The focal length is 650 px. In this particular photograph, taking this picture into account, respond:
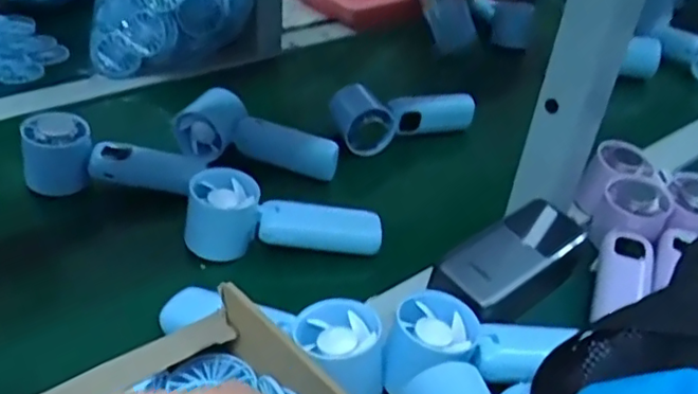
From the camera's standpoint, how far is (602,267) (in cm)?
49.8

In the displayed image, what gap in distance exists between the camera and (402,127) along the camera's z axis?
0.66 meters

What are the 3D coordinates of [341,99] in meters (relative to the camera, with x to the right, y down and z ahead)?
(-0.008, -0.098, 0.652)

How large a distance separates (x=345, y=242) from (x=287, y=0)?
56.1 centimetres

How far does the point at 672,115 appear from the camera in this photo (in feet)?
2.51

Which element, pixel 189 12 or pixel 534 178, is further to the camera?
pixel 189 12

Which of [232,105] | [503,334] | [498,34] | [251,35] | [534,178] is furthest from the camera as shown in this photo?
[498,34]

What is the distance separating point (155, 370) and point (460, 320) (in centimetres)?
18.7

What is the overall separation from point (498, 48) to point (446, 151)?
0.810 feet

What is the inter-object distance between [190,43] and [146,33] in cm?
4.9

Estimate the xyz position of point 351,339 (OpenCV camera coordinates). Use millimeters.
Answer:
(2, 87, 397)

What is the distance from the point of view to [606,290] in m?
0.48

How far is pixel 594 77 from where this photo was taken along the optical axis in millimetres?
441

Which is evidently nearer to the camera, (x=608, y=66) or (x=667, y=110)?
(x=608, y=66)

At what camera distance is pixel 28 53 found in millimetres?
748

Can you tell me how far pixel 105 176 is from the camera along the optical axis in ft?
1.82

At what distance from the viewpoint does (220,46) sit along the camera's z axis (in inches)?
30.64

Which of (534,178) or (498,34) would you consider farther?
(498,34)

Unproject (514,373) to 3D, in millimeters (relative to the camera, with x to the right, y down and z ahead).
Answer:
(102, 109, 403)

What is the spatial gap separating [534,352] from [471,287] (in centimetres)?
5.8

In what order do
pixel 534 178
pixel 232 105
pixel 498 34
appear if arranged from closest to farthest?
pixel 534 178 < pixel 232 105 < pixel 498 34

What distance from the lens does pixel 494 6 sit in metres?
0.87

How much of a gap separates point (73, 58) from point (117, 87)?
0.07m
